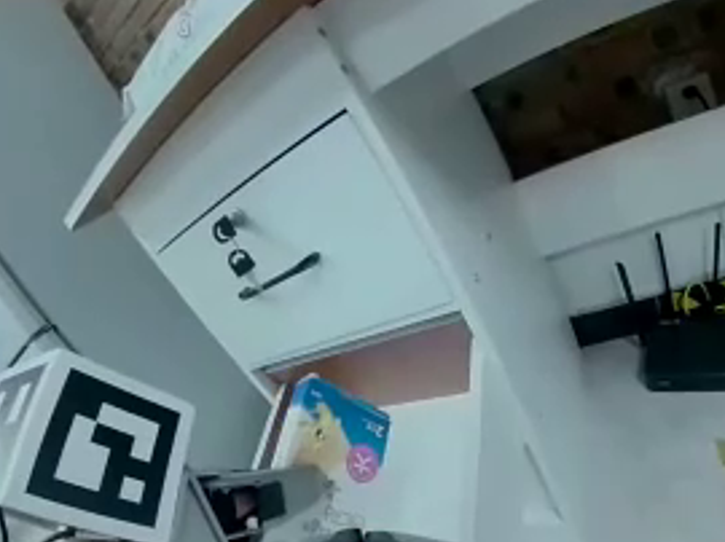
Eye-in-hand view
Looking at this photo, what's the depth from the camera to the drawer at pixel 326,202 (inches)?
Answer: 13.4
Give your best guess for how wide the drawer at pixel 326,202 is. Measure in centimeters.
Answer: 18.2
